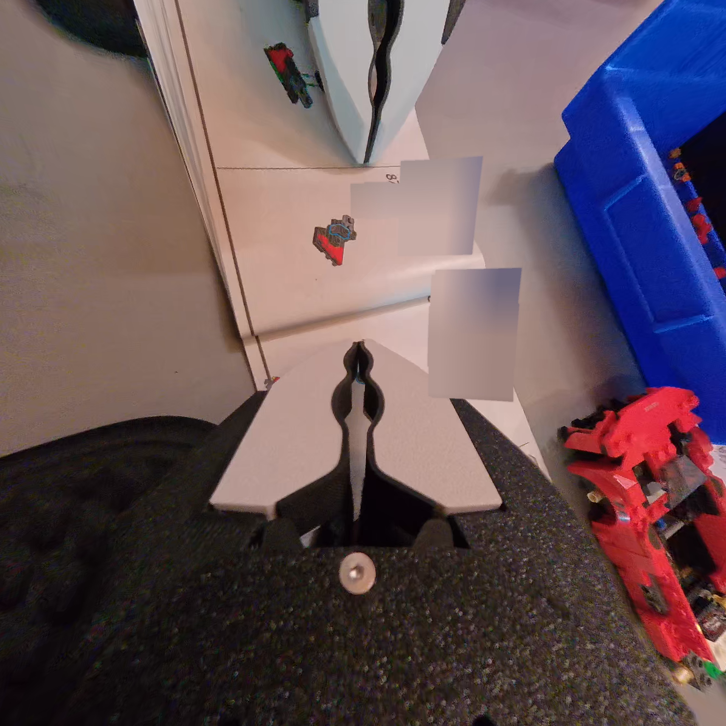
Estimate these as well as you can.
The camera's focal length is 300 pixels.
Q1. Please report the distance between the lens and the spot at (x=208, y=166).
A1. 14.4 centimetres.

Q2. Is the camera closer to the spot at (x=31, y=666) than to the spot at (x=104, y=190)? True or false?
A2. True.

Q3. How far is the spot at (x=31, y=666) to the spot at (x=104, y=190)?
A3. 16.8 centimetres.

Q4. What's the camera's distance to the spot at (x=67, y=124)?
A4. 13.4 centimetres.

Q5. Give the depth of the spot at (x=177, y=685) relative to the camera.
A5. 3.9 centimetres.

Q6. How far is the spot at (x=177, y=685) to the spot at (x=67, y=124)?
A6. 20.4 centimetres.

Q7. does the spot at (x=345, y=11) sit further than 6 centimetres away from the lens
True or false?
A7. True.

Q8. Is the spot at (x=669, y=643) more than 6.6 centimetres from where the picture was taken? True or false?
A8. True.

